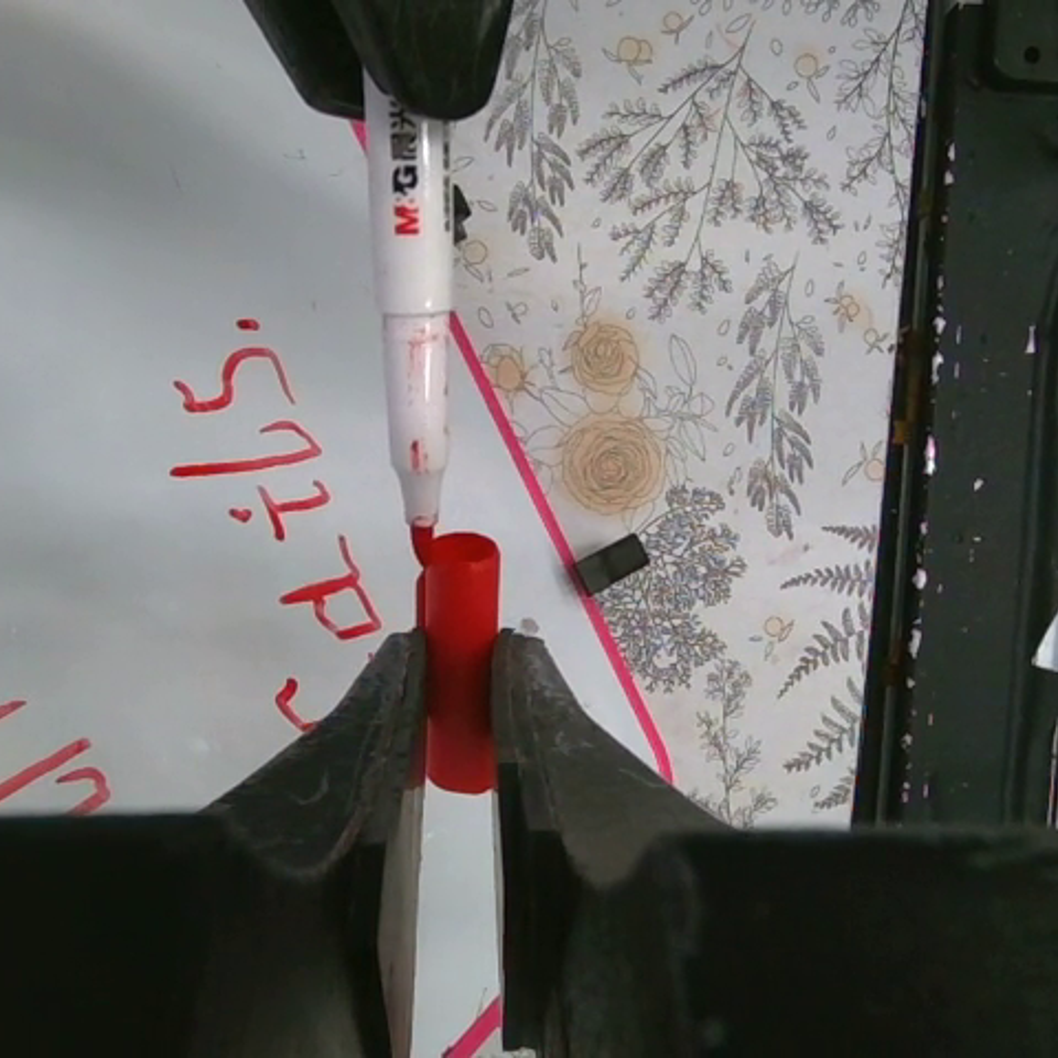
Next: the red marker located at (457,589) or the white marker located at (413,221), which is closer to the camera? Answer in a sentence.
The white marker is nearer the lens.
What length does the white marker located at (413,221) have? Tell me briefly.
5.4cm, roughly.
